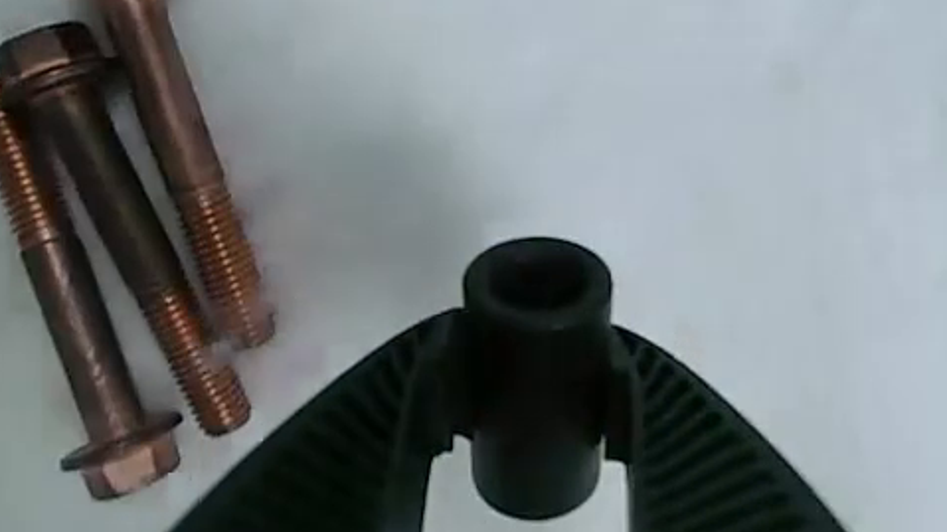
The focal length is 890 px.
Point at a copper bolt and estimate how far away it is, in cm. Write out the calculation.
Position in the image: (48, 66)
Endpoints: (29, 31), (239, 426)
Span in the image = sqrt((239 - 29)^2 + (426 - 31)^2) = 447 px
Real span ≈ 7.6 cm
Depth = focal length * real span / span in the image = 890 * 7.6 / 447 = 15.1 cm
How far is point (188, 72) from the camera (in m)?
0.16
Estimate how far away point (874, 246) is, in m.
0.16
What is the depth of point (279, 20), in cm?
15.8
